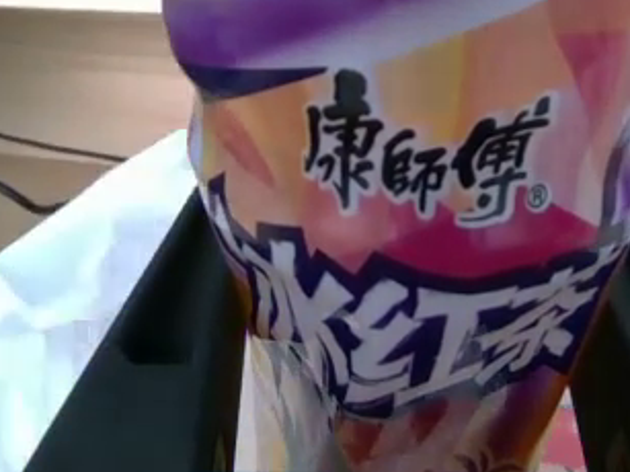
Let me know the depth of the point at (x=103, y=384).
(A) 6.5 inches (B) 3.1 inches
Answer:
(B) 3.1 inches
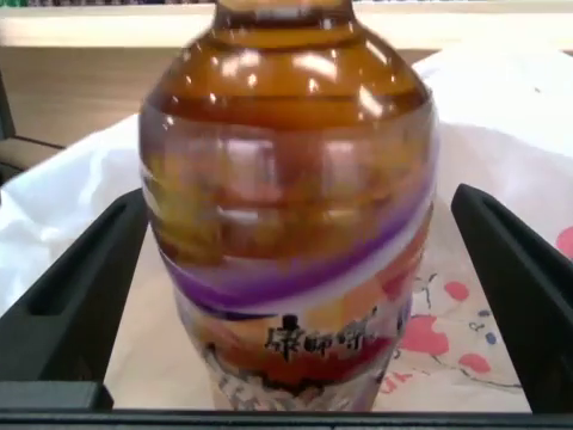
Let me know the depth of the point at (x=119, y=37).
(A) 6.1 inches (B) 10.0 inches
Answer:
(B) 10.0 inches
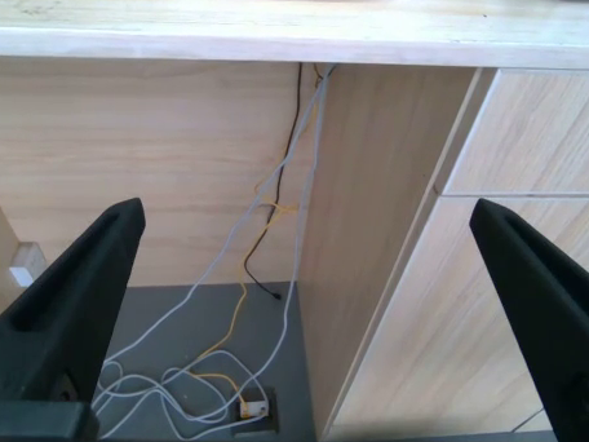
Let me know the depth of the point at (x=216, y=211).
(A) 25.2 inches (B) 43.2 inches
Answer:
(B) 43.2 inches
